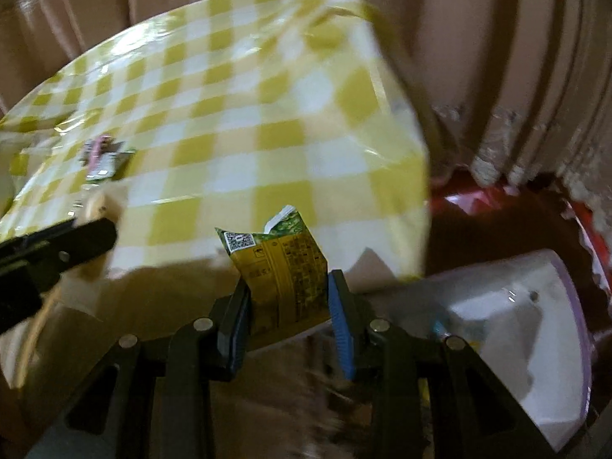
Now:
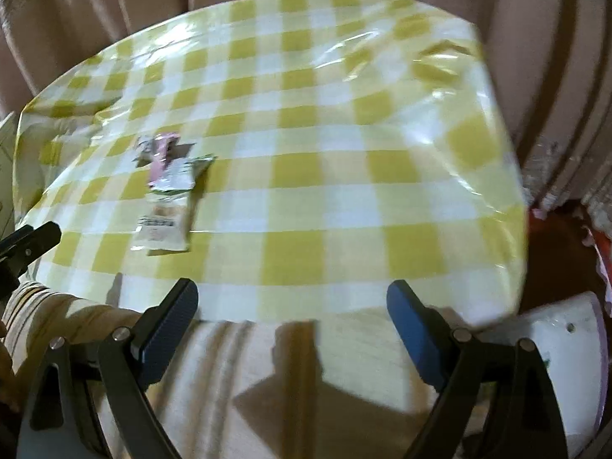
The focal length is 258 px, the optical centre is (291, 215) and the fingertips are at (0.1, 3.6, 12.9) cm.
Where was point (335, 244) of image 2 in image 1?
[213, 206]
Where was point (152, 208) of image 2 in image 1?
[84, 195]
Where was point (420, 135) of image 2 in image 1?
[312, 103]
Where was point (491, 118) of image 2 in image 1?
[375, 71]
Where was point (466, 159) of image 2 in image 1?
[354, 115]
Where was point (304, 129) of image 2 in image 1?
[212, 115]
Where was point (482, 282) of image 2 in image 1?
[364, 237]
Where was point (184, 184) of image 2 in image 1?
[106, 172]
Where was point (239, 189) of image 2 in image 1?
[148, 171]
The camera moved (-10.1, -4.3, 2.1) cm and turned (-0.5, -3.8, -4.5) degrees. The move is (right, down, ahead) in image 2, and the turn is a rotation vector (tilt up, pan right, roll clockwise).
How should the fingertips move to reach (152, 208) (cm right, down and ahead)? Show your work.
Match in image 1: (84, 195)
Lens distortion: too large to triangulate
Depth ≈ 26.2 cm
Right of the camera ≈ -15.8 cm
Down from the camera ≈ -0.7 cm
From the fingertips = (right, down, depth) - fingertips = (-15.8, -0.7, 26.2) - (0.1, 3.6, 12.9) = (-15.9, -4.3, 13.3) cm
Would closing now pinch that exact spot? no
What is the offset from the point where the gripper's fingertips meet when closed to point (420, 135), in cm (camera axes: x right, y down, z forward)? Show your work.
Match in image 1: (312, 103)
Lens distortion: too large to triangulate
Depth ≈ 28.1 cm
Right of the camera ≈ 16.1 cm
Down from the camera ≈ -9.9 cm
From the fingertips = (right, down, depth) - fingertips = (16.1, -9.9, 28.1) - (0.1, 3.6, 12.9) = (16.0, -13.5, 15.2) cm
Would closing now pinch that exact spot? no
